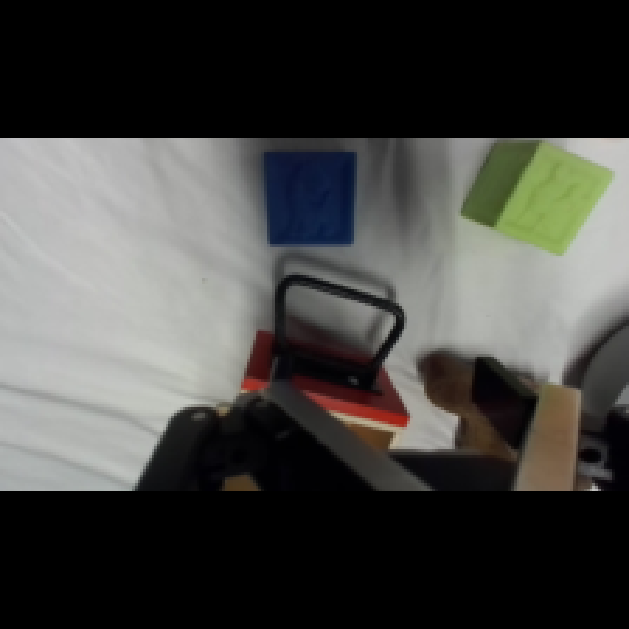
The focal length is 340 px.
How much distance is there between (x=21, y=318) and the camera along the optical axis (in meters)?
0.287

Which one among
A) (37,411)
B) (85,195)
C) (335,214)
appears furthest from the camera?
(37,411)

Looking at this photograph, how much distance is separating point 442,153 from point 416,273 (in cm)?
9.1

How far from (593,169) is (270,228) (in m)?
0.203

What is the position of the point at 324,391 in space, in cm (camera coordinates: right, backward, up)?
(0.6, -23.6, -5.1)

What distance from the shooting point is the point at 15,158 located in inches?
9.45

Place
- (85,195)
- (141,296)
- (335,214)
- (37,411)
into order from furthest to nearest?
(37,411), (141,296), (85,195), (335,214)

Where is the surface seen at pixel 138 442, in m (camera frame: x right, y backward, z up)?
(-0.179, -0.343, -0.125)

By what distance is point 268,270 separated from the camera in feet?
0.913

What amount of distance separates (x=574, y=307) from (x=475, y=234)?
0.392ft

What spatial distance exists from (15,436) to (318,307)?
0.327 metres

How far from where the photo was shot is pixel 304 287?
28.5cm

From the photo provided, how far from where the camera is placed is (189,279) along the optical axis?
27.9 centimetres

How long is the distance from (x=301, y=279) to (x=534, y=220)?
0.533ft

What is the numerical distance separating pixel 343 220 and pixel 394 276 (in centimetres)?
8.9

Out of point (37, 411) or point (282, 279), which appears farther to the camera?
point (37, 411)

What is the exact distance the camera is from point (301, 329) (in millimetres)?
300

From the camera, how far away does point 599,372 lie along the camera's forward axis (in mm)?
306

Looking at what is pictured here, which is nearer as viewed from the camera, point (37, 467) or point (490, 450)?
point (490, 450)

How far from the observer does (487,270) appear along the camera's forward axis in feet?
0.936

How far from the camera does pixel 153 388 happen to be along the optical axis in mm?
319

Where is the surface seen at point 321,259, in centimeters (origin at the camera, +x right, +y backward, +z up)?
(0.5, -27.6, 4.8)

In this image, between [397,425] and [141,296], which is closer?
[397,425]
